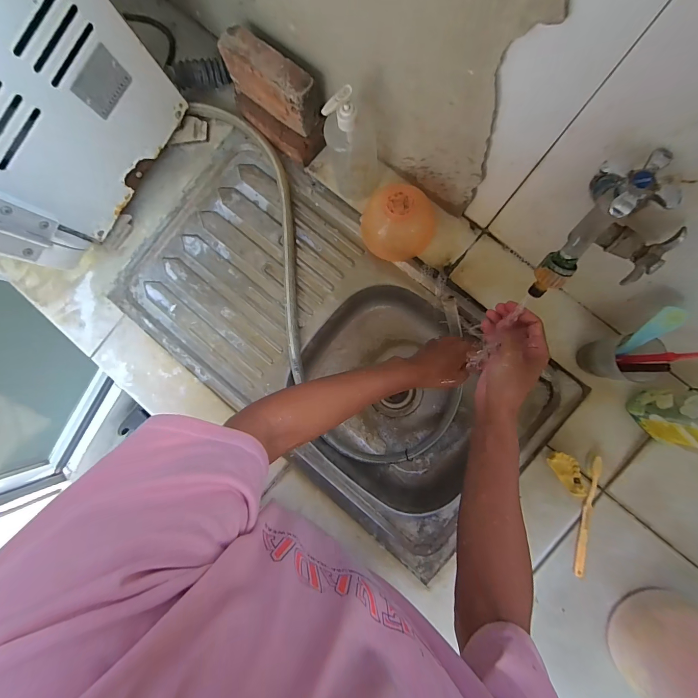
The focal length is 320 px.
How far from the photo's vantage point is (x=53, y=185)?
1.473 ft

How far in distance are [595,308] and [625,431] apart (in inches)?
7.68

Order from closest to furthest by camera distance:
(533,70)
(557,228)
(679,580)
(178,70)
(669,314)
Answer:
(533,70) < (669,314) < (557,228) < (679,580) < (178,70)

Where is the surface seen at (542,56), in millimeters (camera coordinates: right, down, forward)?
(170, -258, 282)

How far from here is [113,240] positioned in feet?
1.881

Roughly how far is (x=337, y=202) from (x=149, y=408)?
49.1cm

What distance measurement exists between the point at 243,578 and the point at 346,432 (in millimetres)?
444

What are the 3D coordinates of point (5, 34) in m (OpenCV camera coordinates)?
(-0.357, -0.327, 0.332)

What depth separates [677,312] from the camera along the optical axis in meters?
0.347

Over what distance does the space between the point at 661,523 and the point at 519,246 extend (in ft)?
1.531

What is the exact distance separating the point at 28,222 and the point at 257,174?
1.098 feet

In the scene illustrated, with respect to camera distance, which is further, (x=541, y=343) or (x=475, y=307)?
(x=475, y=307)

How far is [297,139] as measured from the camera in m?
0.523

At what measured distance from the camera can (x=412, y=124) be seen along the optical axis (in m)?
0.424

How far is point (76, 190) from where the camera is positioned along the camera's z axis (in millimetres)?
478

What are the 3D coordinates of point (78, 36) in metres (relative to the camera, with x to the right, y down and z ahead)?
(-0.322, -0.372, 0.381)

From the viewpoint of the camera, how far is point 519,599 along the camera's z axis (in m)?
0.345

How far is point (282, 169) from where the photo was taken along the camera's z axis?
554 mm

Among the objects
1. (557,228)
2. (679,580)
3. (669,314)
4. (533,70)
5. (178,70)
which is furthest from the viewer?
(178,70)

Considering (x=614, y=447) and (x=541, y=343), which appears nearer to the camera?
(x=541, y=343)

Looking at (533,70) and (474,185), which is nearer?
(533,70)

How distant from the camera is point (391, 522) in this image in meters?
0.529

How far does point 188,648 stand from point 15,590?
0.249ft
